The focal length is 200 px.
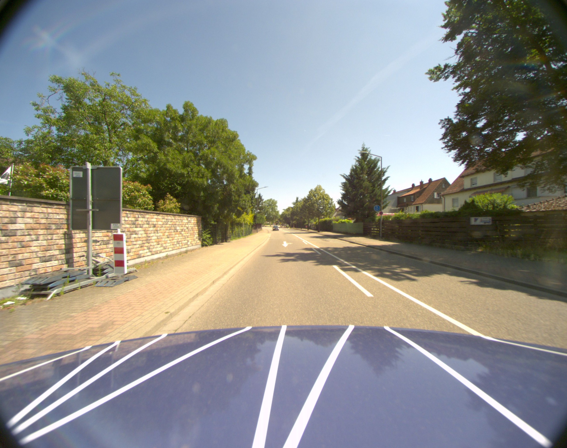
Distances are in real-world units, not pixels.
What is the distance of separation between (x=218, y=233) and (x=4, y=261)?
1221cm

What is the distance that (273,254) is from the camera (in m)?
11.3

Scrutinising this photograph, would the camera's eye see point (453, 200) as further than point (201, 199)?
Yes

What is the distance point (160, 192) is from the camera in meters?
12.9

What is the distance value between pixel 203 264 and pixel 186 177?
22.1ft

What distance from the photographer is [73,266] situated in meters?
5.13

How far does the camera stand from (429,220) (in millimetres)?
13656

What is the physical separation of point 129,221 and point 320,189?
3343 cm

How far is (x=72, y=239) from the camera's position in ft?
16.9

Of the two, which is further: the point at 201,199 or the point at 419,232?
the point at 419,232

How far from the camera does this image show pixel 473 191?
98.0 ft

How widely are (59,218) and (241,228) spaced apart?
19.0 m

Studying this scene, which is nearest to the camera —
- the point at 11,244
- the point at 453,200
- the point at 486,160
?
the point at 11,244

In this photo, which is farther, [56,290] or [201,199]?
[201,199]

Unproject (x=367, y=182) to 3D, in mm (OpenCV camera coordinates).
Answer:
(9109, -4821, 21926)

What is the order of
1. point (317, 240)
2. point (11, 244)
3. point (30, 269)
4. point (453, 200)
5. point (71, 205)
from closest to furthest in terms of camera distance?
point (11, 244) < point (30, 269) < point (71, 205) < point (317, 240) < point (453, 200)

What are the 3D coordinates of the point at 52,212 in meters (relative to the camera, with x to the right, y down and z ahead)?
(-5.51, -0.33, 4.73)

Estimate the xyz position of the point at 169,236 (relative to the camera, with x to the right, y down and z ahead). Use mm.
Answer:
(-5437, 488, 9432)

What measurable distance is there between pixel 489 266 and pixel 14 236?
13.7 metres

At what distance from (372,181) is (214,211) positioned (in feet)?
63.6

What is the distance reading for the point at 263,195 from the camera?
53959 mm

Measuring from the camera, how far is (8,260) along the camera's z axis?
12.9ft

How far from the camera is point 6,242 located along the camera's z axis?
3.92m
